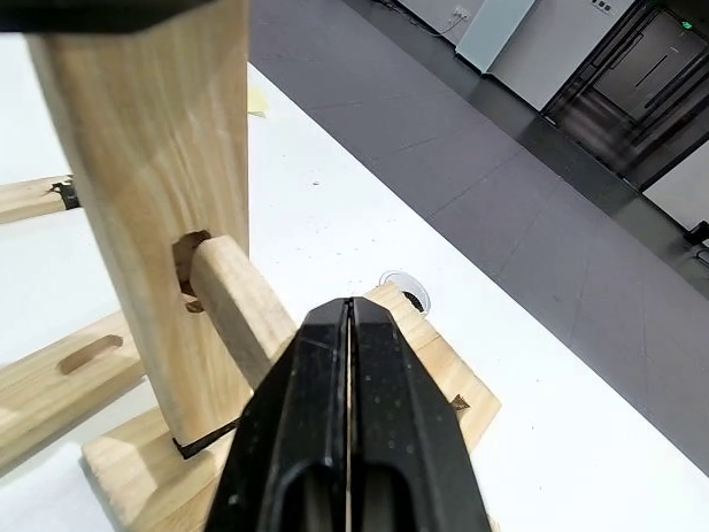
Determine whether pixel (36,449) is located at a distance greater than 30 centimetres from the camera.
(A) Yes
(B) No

B

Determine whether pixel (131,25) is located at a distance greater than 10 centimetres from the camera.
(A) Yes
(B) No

B

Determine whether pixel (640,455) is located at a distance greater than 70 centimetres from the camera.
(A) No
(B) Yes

A

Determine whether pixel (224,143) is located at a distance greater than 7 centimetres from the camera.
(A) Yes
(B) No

A

